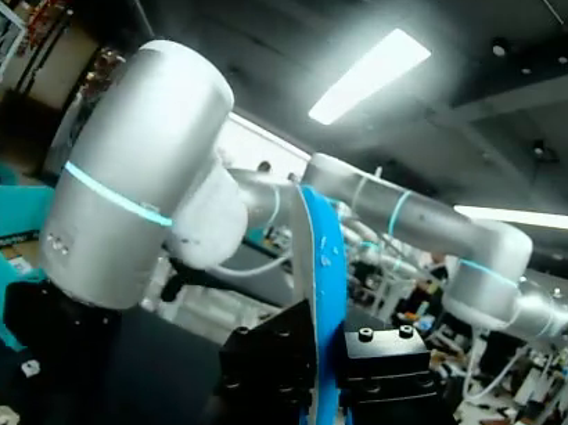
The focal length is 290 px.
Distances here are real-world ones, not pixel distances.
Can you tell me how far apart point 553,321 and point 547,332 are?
3.0 cm

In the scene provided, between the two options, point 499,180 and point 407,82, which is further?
point 499,180

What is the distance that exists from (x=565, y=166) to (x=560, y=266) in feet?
7.507

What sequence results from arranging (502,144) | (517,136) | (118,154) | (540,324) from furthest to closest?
(502,144), (517,136), (540,324), (118,154)

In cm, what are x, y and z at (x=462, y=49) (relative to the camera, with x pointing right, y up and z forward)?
(123.2, 116.8, 156.0)

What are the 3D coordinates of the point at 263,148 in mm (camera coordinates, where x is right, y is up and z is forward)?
(-314, 957, 4367)

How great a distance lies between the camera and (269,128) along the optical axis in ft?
14.540

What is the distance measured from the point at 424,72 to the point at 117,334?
8.334 ft

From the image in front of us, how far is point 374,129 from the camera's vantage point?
10.569 ft

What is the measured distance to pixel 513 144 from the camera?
2.136 meters

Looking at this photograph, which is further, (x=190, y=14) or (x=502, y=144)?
(x=190, y=14)

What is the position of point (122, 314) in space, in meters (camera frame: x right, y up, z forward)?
(-0.433, -0.270, 0.657)

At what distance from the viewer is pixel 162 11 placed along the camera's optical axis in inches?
106.31

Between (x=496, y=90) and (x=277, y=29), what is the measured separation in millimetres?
1979

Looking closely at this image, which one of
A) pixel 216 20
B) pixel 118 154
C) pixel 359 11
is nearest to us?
pixel 118 154

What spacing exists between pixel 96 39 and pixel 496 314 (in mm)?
4771

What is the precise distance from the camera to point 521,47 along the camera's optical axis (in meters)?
1.207

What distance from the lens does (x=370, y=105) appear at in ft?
9.364

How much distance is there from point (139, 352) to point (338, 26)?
2.439m

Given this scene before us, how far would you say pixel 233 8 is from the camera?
229.9cm

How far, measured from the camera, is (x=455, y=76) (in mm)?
1852

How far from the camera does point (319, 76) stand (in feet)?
9.210

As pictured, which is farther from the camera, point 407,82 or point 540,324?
point 407,82
